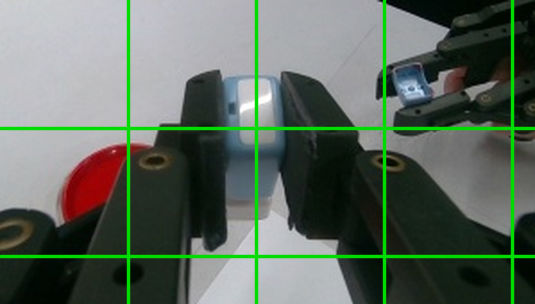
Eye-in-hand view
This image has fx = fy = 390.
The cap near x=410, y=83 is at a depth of 24 cm.
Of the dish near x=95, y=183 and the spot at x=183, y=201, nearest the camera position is the spot at x=183, y=201.
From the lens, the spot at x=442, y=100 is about 23 cm away.
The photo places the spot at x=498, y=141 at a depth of 35 cm.
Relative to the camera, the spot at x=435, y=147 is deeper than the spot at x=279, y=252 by 9 cm.
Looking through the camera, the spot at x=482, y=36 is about 25 cm away.
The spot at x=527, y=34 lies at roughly 25 cm from the camera.
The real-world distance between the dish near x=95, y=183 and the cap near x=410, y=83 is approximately 20 cm.
